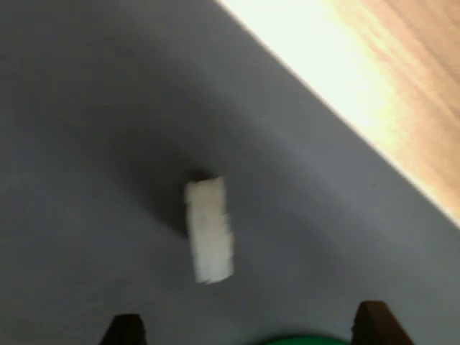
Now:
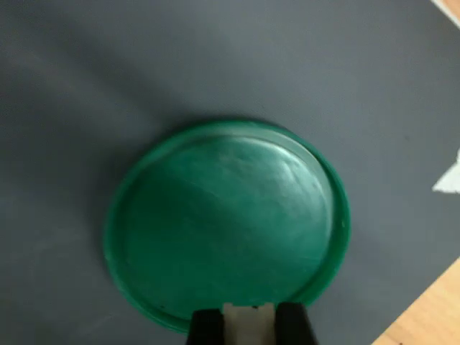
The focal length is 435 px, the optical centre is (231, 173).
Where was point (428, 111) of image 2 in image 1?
out of view
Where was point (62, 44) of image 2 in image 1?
[178, 281]
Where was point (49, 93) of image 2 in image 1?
[162, 315]
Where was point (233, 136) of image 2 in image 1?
out of view
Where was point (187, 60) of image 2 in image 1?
[277, 292]
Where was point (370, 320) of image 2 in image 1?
out of view
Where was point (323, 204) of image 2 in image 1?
out of view
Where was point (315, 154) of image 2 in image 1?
out of view
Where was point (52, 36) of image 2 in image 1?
[171, 275]
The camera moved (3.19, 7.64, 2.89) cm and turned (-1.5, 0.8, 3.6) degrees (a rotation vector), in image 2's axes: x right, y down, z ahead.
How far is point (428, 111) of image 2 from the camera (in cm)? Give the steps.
In image 1: out of view, so can't triangulate
Estimated depth ≈ 15.7 cm
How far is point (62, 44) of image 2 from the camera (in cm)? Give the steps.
In image 1: (178, 281)
Lens distortion: small
Without the rotation = (178, 281) rotated by (1.5, -0.8, -3.6) degrees = (179, 272)
Shift in y = 272 − 44 = 228 px
Pixels from centre = 272 − 173 = 99 px
Depth = (focal length × move down − pixels from centre × move ahead) / shift = (435 × 7.64 − 99 × 2.89) / 228 = (3323.4 − 286.11) / 228 = 3037.29 / 228 = 13.3 cm
